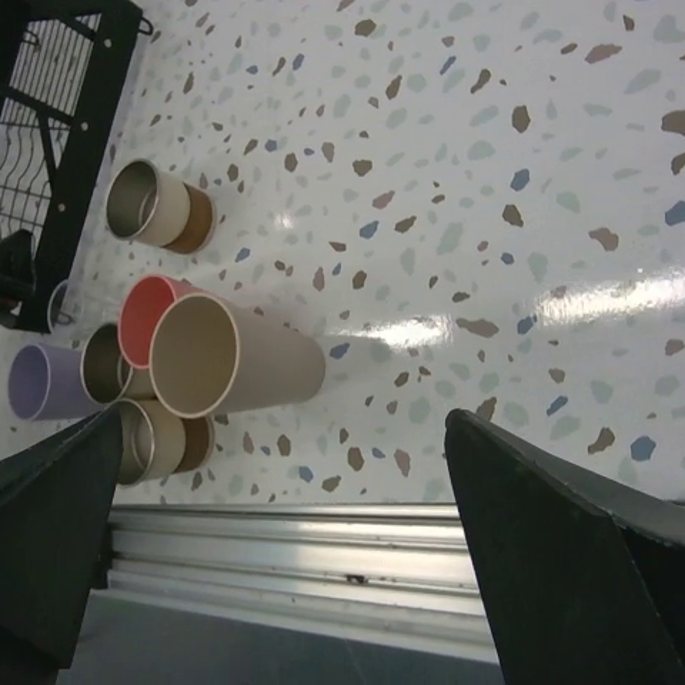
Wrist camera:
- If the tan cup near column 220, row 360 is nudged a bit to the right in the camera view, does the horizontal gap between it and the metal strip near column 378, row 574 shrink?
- Yes
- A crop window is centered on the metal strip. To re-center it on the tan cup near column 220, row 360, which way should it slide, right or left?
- Left
